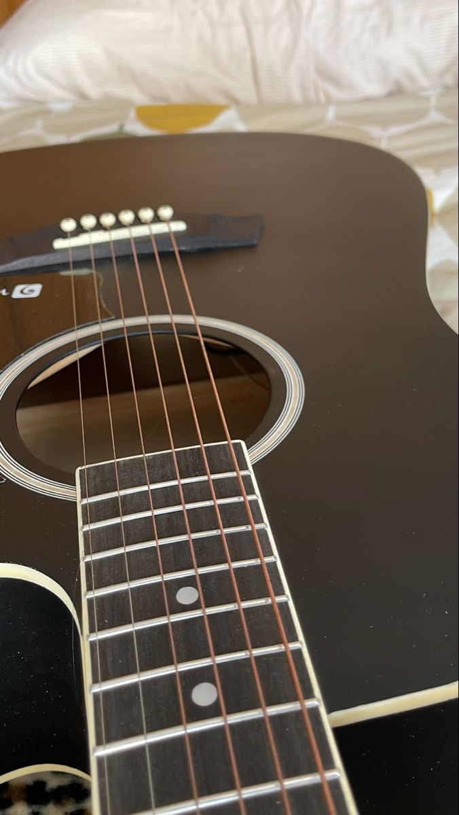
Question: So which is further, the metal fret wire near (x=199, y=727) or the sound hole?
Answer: sound hole

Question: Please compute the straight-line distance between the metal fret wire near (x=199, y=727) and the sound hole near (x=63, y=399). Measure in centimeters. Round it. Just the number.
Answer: 18

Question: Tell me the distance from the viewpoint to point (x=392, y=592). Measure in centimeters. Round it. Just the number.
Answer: 31

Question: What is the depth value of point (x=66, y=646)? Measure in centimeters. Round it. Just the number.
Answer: 33

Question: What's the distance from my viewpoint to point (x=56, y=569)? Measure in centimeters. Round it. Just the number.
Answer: 32

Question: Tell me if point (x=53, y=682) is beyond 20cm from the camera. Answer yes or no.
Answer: Yes.

